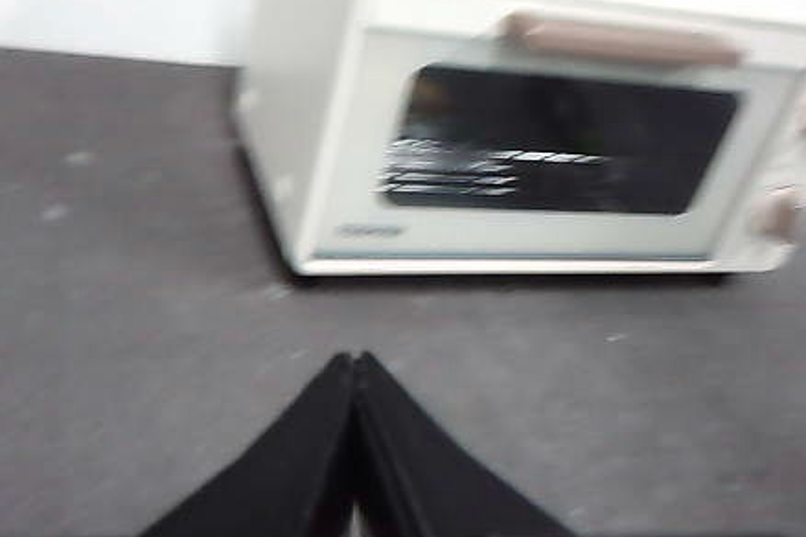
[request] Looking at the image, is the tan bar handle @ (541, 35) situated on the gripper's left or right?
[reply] right
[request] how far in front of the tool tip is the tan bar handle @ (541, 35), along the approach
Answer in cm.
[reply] 30.1 centimeters
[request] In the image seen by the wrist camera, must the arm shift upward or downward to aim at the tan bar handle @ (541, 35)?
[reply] up
